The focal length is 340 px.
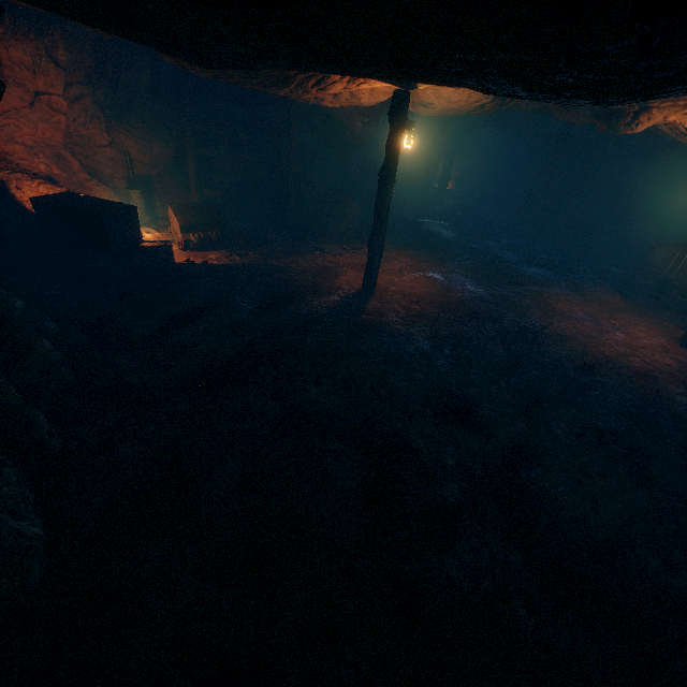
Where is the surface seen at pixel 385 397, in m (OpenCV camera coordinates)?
(0.77, 0.98, 6.20)

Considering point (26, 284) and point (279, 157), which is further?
point (279, 157)

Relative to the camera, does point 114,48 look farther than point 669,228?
No

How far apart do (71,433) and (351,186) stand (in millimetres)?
13766

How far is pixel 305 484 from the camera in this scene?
4.49 metres

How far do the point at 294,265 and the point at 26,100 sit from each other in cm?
775

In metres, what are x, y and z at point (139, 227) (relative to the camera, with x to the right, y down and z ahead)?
(-5.07, -2.89, 8.52)

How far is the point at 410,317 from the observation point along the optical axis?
891cm

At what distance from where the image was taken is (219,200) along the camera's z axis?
47.8 ft

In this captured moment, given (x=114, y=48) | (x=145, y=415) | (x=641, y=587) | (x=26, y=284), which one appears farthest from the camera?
(x=114, y=48)

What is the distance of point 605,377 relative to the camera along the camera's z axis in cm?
768

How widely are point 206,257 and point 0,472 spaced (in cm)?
813

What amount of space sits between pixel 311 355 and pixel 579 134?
1569cm

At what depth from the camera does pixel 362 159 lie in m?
15.4

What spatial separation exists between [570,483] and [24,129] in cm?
1454

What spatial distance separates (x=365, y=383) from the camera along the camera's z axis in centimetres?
640

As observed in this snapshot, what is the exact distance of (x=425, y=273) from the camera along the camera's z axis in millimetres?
11469

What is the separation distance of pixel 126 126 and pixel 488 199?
2153cm

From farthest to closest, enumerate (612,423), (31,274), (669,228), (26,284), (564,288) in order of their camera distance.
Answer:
(669,228), (564,288), (31,274), (26,284), (612,423)

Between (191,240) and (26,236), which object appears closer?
(26,236)

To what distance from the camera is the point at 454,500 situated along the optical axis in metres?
4.53

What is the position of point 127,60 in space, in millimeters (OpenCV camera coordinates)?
(-6149, -8041, 9766)

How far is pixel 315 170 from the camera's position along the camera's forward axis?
561 inches
